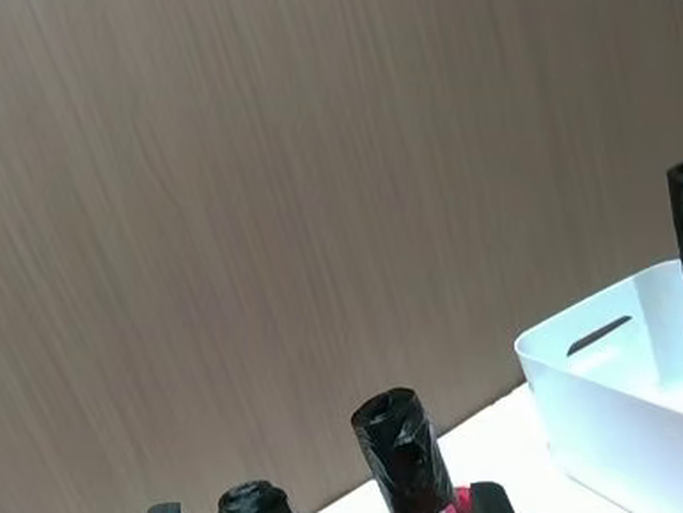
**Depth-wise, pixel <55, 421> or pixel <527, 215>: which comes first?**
Pixel <55, 421>

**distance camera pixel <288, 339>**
58.2 centimeters

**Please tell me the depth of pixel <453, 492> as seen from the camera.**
41.8 centimeters

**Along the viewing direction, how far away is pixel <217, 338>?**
55.0 centimeters

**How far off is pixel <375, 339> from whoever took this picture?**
62.6 centimeters

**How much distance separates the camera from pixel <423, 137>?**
63.3 centimeters

